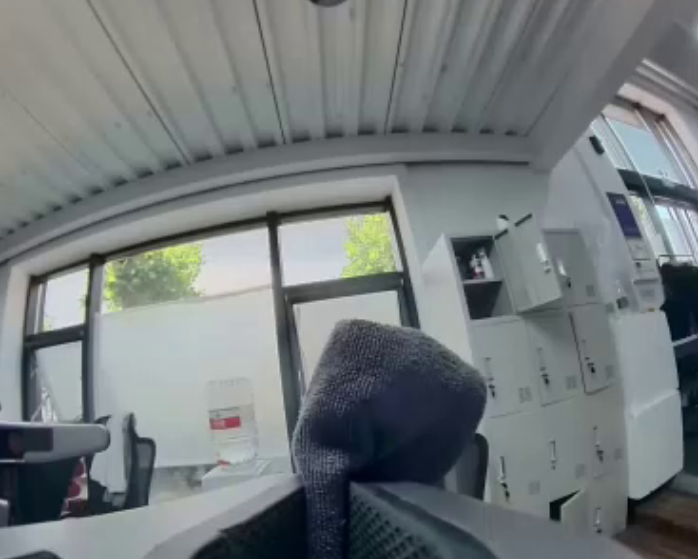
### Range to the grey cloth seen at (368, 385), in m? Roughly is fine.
0.10 meters

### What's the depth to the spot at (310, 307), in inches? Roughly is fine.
88 inches

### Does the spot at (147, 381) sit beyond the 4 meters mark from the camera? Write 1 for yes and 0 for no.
0

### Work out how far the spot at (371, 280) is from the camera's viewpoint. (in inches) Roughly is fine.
88 inches

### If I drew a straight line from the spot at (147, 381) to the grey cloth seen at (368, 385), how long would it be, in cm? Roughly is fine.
253 centimeters

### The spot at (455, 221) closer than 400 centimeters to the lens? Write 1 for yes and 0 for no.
1

